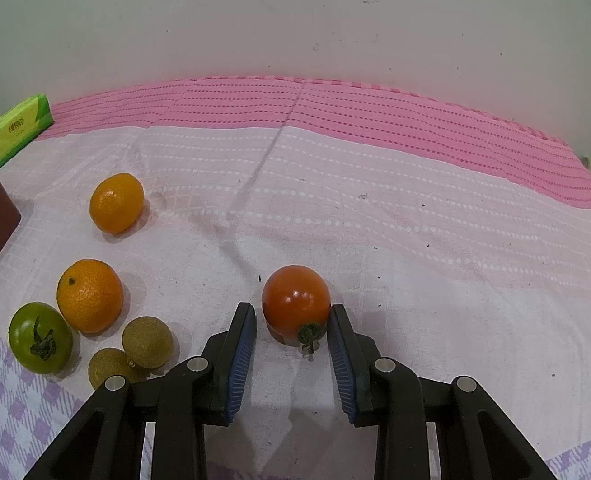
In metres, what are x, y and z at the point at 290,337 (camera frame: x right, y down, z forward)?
(-0.002, 0.040, 0.109)

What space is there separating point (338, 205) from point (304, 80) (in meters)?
0.24

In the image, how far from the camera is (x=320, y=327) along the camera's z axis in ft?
0.34

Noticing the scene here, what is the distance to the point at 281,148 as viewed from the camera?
21.1cm

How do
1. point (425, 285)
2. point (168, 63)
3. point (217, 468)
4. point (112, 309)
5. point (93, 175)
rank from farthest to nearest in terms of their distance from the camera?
point (168, 63), point (93, 175), point (425, 285), point (112, 309), point (217, 468)

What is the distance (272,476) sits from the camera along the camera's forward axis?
79 millimetres

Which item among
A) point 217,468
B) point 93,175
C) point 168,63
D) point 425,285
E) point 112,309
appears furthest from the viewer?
point 168,63

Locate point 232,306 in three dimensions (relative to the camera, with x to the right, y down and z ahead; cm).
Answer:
(-3.0, 3.2, 12.7)

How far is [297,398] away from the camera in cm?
10.1

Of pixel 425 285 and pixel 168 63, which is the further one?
pixel 168 63

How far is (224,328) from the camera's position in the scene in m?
0.12

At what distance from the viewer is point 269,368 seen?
10.9cm

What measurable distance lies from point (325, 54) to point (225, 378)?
0.36m

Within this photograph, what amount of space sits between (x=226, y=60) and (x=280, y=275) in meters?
0.34

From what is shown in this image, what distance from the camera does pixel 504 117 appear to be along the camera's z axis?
0.30 m

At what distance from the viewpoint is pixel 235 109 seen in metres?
0.27

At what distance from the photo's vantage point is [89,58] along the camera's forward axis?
0.30 metres

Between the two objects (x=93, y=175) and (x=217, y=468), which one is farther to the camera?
(x=93, y=175)

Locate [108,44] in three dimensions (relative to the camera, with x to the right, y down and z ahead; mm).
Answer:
(-301, -319, 289)

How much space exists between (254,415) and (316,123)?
9.30 inches

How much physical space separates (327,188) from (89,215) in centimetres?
17.7

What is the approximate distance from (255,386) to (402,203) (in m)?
0.15
